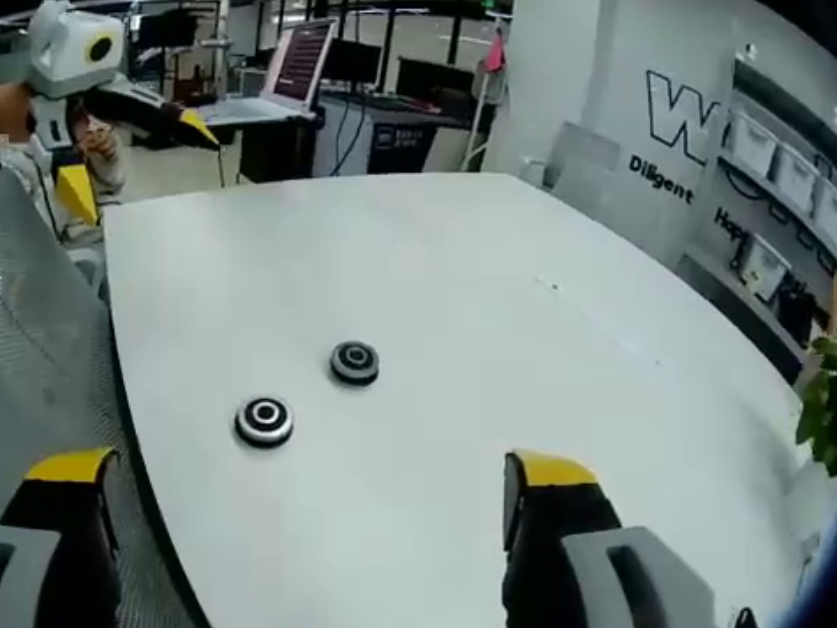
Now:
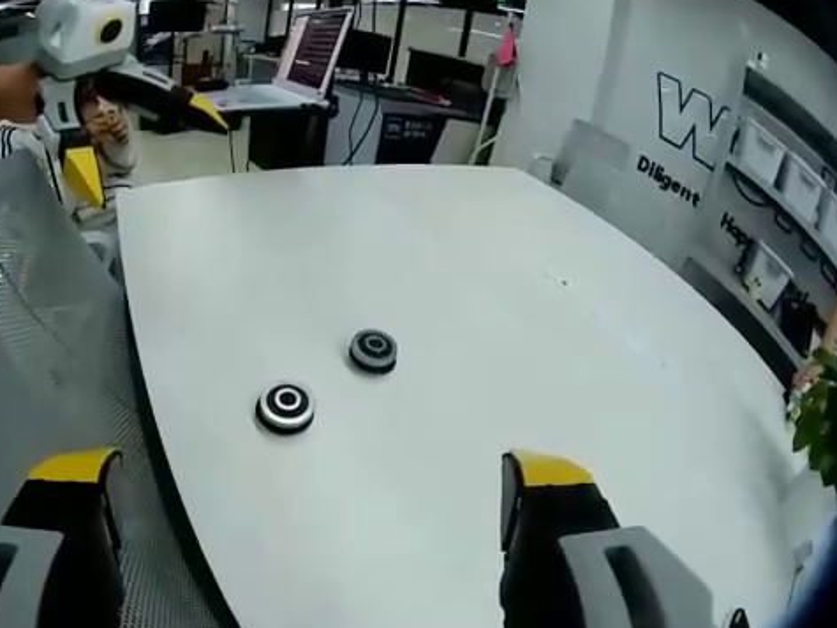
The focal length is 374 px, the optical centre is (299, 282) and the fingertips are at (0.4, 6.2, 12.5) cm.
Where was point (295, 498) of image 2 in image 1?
[274, 511]
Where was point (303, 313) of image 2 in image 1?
[285, 326]
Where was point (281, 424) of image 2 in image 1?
[259, 437]
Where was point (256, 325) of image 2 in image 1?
[237, 339]
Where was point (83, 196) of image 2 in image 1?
[76, 213]
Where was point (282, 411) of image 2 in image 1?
[261, 425]
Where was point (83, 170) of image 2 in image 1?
[76, 187]
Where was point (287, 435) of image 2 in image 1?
[266, 449]
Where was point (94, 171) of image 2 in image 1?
[87, 188]
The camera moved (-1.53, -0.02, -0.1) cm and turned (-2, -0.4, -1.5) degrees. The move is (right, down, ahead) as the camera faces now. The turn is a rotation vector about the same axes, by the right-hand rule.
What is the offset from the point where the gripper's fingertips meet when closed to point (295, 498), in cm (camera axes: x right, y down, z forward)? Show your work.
Same point in image 1: (274, 511)
Lens distortion: too large to triangulate
Depth ≈ 22.1 cm
Right of the camera ≈ -0.3 cm
Down from the camera ≈ 14.4 cm
From the fingertips = (right, down, depth) - fingertips = (-0.3, 14.4, 22.1) - (0.4, 6.2, 12.5) = (-0.7, 8.2, 9.6) cm
If I closed now, would that point be between the fingertips? no
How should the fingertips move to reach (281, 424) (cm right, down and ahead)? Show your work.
Same point in image 1: (259, 437)
Lens distortion: small
Corrected for the turn = (259, 437) rotated by (2, 0.4, 1.5) degrees = (258, 421)
Parallax in x = 258 - 281 = -23 px
Pixels from centre = 258 - 299 = -41 px
Depth = (focal length * move right - pixels from centre * move ahead) / parallax = (374 * (-1.53) - (-41) * (-0.1)) / (-23) = (-572.22 - 4.1) / (-23) = -576.32 / (-23) = 25.1 cm
Right of the camera ≈ -1.3 cm
Down from the camera ≈ 9.9 cm
From the fingertips = (right, down, depth) - fingertips = (-1.3, 9.9, 25.1) - (0.4, 6.2, 12.5) = (-1.7, 3.7, 12.6) cm
If I closed now, would that point be between the fingertips? no
